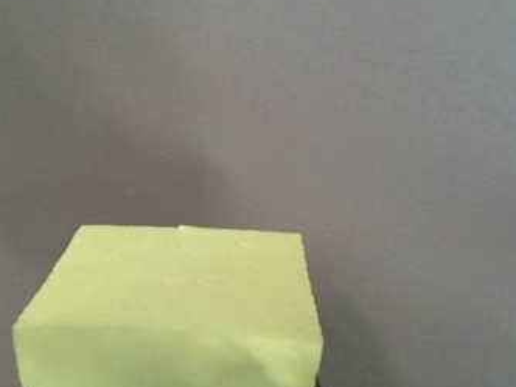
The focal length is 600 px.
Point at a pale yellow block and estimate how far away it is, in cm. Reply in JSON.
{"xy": [167, 344], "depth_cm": 11.9}
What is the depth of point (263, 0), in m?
0.235
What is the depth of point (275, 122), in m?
0.244
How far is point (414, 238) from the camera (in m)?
0.244
